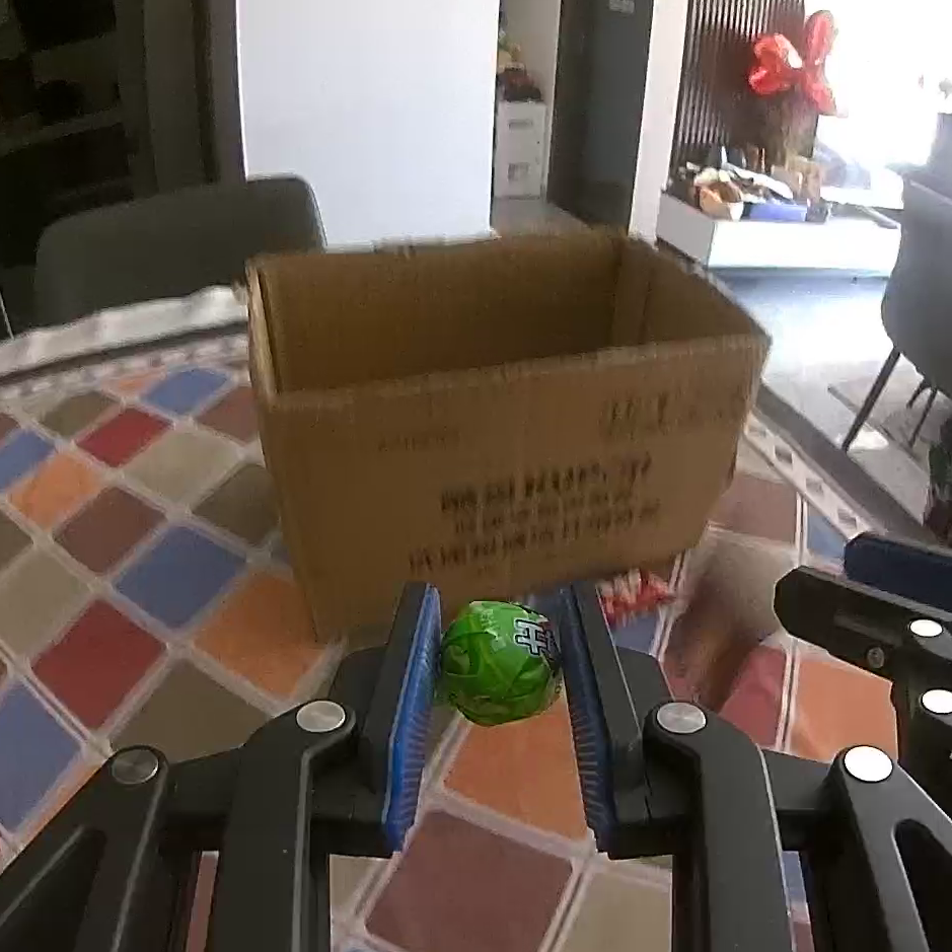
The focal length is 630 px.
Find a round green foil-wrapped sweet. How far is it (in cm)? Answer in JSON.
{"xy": [497, 652], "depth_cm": 10.9}
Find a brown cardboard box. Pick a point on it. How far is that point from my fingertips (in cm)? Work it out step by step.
Where the fingertips would meet: pixel (496, 605), depth ≈ 13.1 cm
Brown cardboard box: pixel (503, 415), depth ≈ 24.2 cm
Forward = object depth - fingertip depth = 24.2 - 13.1 = 11.1 cm
Right of the fingertips ≈ 0.3 cm
Down from the fingertips ≈ -4.5 cm
Total distance = sqrt(forward^2 + right^2 + down^2) = sqrt(11.1^2 + 0.3^2 + (-4.5)^2) = 12.0 cm
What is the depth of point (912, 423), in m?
1.820
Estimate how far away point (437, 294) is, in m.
0.356
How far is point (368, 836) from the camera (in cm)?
6.3
